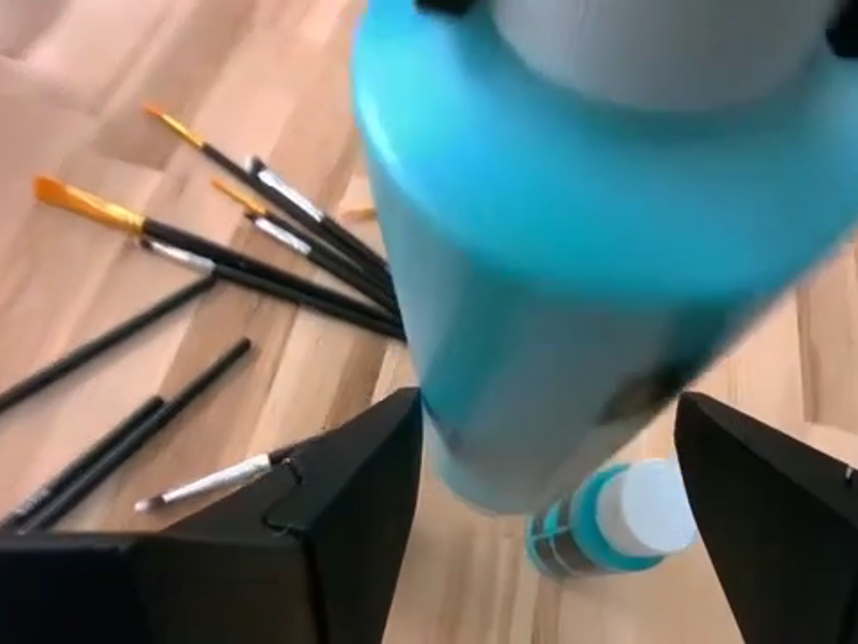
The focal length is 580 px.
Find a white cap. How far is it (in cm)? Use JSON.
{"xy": [646, 519], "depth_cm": 16.5}
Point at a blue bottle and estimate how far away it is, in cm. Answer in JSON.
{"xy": [601, 226], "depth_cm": 4.7}
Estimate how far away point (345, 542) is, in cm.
6.8
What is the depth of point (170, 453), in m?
0.237
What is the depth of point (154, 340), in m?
0.255
